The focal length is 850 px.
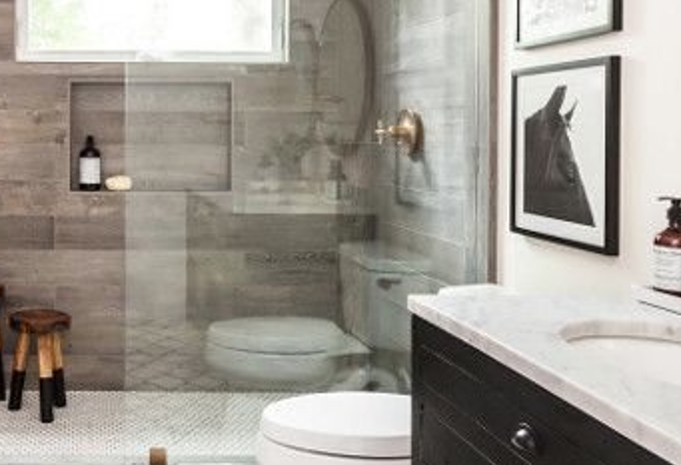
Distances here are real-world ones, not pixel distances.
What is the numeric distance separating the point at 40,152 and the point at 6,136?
0.52ft

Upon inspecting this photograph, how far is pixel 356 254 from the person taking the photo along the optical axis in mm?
2695

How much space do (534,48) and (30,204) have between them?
90.8 inches

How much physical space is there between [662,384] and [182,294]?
1.88m

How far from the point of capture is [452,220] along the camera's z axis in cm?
270

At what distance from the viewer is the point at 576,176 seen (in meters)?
2.18

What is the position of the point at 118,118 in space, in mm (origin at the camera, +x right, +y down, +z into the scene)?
(-978, -502, 3704)

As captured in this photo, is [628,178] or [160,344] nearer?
[628,178]

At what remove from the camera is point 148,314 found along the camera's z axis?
2778mm

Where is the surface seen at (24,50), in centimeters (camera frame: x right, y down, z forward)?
(-137, -79, 363)

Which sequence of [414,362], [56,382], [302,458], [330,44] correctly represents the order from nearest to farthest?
[414,362]
[302,458]
[330,44]
[56,382]

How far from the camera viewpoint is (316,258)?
8.84 ft

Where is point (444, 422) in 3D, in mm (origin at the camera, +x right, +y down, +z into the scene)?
(192, 352, 1587)

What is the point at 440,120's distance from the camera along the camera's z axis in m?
2.67

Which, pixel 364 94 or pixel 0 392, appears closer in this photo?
pixel 364 94

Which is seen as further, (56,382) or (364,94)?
(56,382)

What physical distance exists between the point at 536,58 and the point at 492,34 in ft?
0.86

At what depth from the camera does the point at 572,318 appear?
4.91 ft

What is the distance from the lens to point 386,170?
2.69m

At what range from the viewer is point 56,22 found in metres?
3.66

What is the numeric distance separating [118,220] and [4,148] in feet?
1.89

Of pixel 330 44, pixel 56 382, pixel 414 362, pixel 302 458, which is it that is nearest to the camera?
pixel 414 362

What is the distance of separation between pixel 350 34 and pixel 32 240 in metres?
1.85
